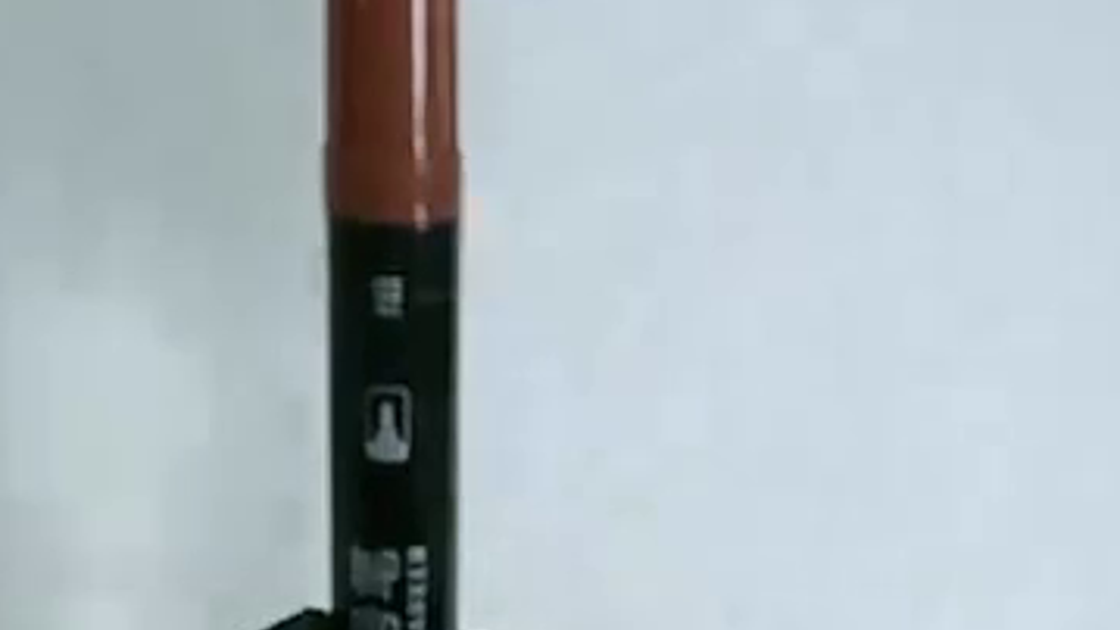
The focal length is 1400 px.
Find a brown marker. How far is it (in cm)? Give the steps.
Location: (394, 260)
Edges: (331, 513), (456, 512)
Span in pixels = sqrt((456 - 331)^2 + (513 - 512)^2) = 125 px
Physical span ≈ 1.1 cm
Distance = focal length * physical span / span in pixels = 1400 * 1.1 / 125 = 12.3 cm
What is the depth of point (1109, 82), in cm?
21.2
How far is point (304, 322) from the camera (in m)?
0.189
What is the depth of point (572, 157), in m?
0.196
